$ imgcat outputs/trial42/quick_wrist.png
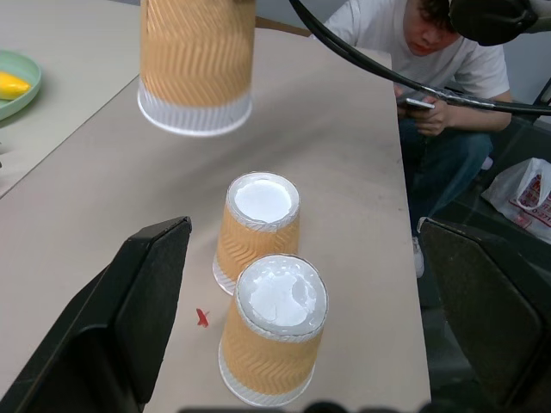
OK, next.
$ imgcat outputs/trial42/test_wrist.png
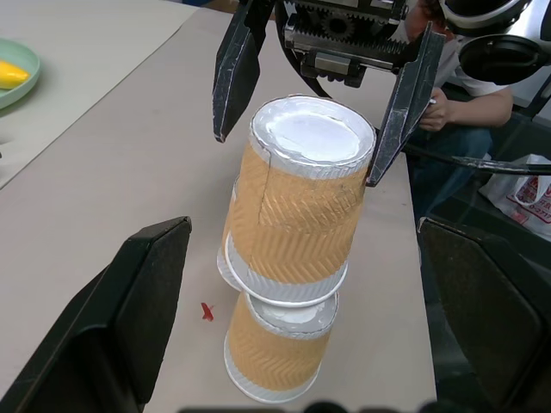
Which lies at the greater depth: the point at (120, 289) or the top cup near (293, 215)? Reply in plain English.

The top cup near (293, 215) is further away.

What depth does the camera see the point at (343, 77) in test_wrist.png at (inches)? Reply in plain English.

The point at (343, 77) in test_wrist.png sits about 7.6 in away.

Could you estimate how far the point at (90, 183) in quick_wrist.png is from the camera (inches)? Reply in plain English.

The camera is 13.3 in from the point at (90, 183) in quick_wrist.png.

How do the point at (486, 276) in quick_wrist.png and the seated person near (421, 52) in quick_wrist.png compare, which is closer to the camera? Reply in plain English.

The point at (486, 276) in quick_wrist.png is closest.

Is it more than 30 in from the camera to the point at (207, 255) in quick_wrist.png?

No.

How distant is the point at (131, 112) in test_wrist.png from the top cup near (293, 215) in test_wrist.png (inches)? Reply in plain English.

About 13.9 in.

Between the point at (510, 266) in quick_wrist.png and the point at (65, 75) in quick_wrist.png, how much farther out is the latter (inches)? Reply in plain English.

My estimate is 16.0 in.

